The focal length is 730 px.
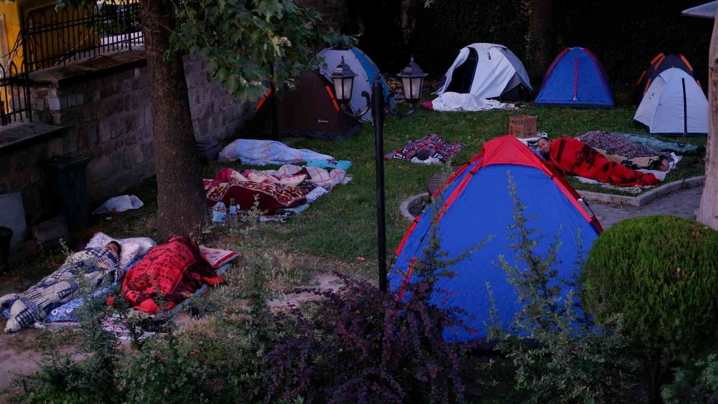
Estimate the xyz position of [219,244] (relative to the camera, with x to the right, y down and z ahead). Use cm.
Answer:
(-134, 41, 704)

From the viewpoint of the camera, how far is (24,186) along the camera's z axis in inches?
278

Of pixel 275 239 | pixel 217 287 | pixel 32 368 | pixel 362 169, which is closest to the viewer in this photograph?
pixel 32 368

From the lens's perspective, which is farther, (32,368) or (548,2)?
(548,2)

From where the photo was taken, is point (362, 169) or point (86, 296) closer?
point (86, 296)

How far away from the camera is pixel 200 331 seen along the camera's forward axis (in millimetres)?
5195

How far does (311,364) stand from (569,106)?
11027 mm

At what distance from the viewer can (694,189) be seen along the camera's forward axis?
9006mm

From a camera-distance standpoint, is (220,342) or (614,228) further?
(220,342)

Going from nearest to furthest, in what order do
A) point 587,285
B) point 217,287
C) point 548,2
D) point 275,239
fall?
point 587,285
point 217,287
point 275,239
point 548,2

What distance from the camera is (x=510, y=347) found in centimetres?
403

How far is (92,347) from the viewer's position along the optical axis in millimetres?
4066

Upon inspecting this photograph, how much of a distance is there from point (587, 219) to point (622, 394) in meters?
1.33

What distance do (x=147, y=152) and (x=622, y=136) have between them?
6.60 metres

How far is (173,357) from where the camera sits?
4.11 m

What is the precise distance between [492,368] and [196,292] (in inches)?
99.6

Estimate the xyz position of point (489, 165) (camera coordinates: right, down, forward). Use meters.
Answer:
(0.94, -0.26, 5.30)

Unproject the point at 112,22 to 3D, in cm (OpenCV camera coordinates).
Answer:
(-288, -209, 856)

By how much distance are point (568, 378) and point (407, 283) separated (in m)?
0.96

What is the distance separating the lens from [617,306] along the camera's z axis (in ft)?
12.4

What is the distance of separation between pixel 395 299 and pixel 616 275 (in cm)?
116

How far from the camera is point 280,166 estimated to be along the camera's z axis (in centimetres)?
1002

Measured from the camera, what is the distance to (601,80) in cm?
1378
